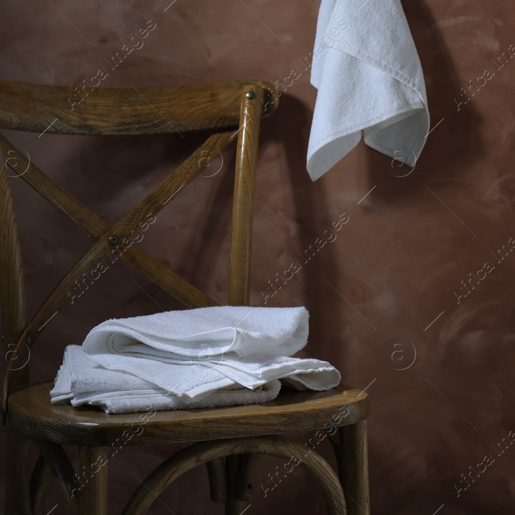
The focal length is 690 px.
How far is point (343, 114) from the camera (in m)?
1.05
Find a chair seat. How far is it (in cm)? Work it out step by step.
Position in the image: (184, 420)
Edges: (11, 423), (367, 410)
Apparent size = sqrt((367 - 11)^2 + (423 - 410)^2) = 356 px
Real size: about 37.0 cm
Distance = focal length * real size / apparent size = 690 * 37.0 / 356 = 71.7 cm
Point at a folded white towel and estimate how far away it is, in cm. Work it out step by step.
Position in the image: (192, 360)
Edges: (58, 374), (333, 367)
Apparent size = sqrt((333 - 58)^2 + (374 - 367)^2) = 275 px
Real size: about 31.5 cm
Distance = focal length * real size / apparent size = 690 * 31.5 / 275 = 79.0 cm
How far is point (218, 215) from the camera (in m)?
1.19
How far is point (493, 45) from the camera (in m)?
1.20
